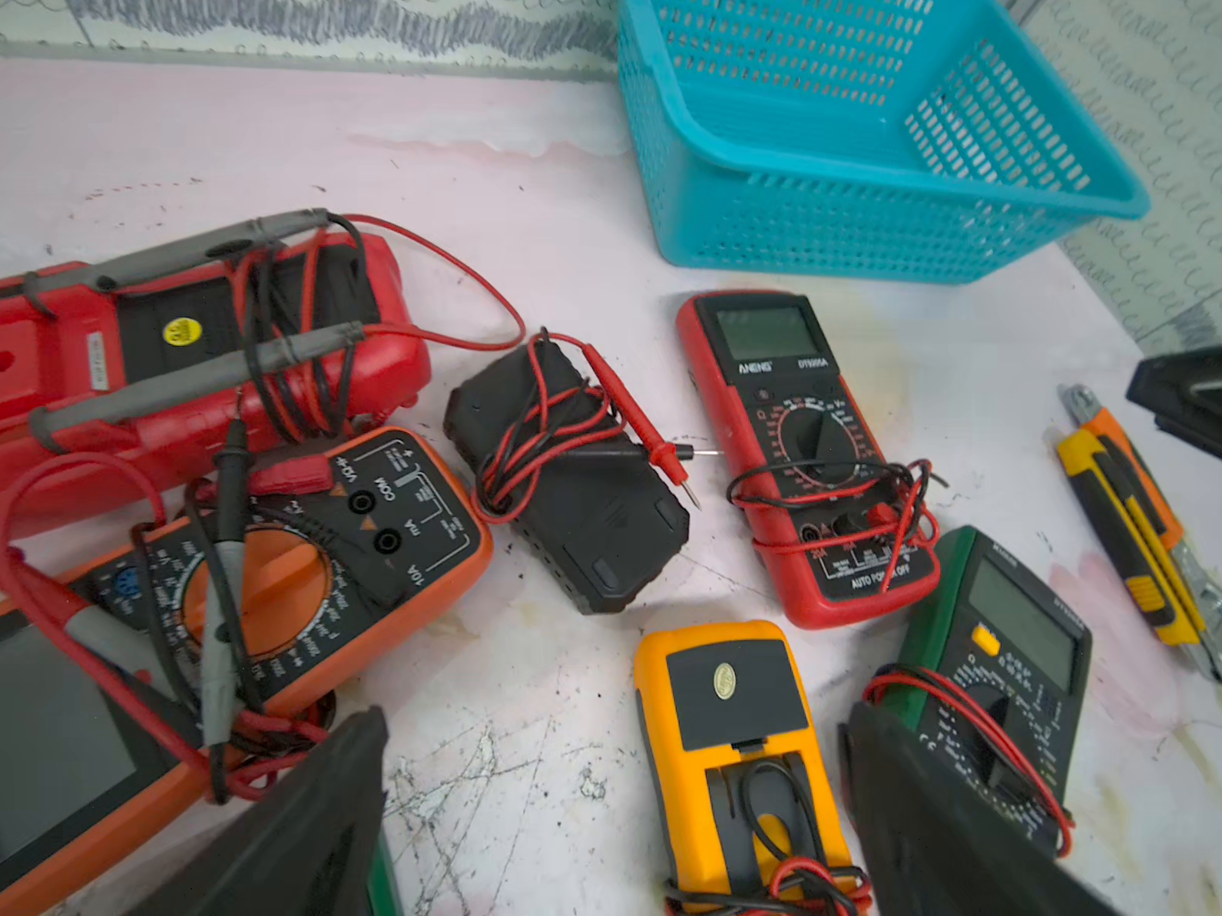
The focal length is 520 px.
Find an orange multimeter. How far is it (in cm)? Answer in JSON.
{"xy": [748, 808], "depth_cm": 19.4}
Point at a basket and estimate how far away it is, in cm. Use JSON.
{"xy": [876, 139], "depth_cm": 49.5}
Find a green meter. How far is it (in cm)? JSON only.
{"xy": [999, 635], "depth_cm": 26.7}
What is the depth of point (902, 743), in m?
0.082
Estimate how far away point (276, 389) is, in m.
0.201
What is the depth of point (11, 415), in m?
0.179
